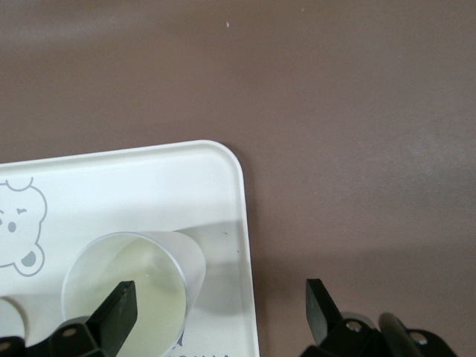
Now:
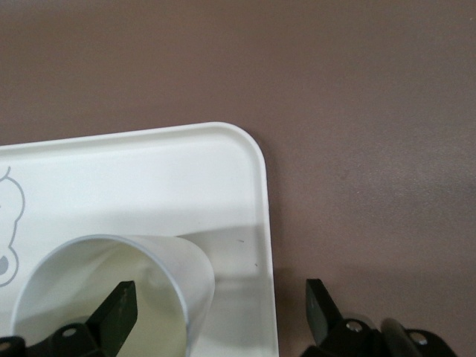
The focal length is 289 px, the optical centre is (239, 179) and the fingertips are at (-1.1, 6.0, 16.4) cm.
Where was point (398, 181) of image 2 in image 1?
[346, 183]
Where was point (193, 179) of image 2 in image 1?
[186, 185]
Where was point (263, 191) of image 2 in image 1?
[241, 194]
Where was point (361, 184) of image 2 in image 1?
[317, 187]
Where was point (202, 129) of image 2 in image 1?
[192, 146]
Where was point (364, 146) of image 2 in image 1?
[320, 157]
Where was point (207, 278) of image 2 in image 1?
[199, 262]
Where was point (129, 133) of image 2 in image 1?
[130, 149]
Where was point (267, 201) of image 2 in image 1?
[244, 201]
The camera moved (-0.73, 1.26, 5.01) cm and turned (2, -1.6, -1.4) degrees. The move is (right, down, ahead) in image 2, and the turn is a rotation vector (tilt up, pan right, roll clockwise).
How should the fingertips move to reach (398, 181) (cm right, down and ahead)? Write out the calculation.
Same point in image 1: (346, 183)
Lens distortion: small
With the camera's turn undone = (346, 183) rotated by (-2, 1.6, 1.4) degrees = (355, 196)
Disparity in x = 355 − 398 = -43 px
Pixels from centre = 355 − 239 = 116 px
Depth = (focal length × move right − pixels from centre × move ahead) / disparity = (289 × (-0.73) − 116 × 5.01) / (-43) = (-210.97 − 581.16) / (-43) = -792.13 / (-43) = 18.4 cm
Right of the camera = (x − centre x) × depth / focal length = (398 − 239) × 18.4 / 289 = 10.1 cm
Down from the camera = (y − centre y) × depth / focal length = (181 − 179) × 18.4 / 289 = 0.1 cm
Offset = (right, down, depth) − fingertips = (10.1, 0.1, 18.4) − (-1.1, 6.0, 16.4) = (11.2, -5.9, 2.0) cm
If I closed now, would that point be between the fingertips? no
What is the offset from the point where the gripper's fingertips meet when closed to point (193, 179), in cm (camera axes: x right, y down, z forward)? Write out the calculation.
Same point in image 1: (186, 185)
Lens distortion: small
With the camera's turn undone = (186, 185) rotated by (-2, 1.6, 1.4) degrees = (194, 194)
Disparity in y = 194 − 179 = 15 px
Pixels from centre = 194 − 179 = 15 px
Depth = (focal length × move down − pixels from centre × move ahead) / disparity = (289 × 1.26 − 15 × 5.01) / 15 = (364.14 − 75.15) / 15 = 288.99 / 15 = 19.3 cm
Right of the camera = (x − centre x) × depth / focal length = (193 − 239) × 19.3 / 289 = -3.1 cm
Down from the camera = (y − centre y) × depth / focal length = (179 − 179) × 19.3 / 289 = 0.0 cm
Offset = (right, down, depth) − fingertips = (-3.1, 0.0, 19.3) − (-1.1, 6.0, 16.4) = (-2.0, -6.0, 2.9) cm
If I closed now, would that point be between the fingertips? no
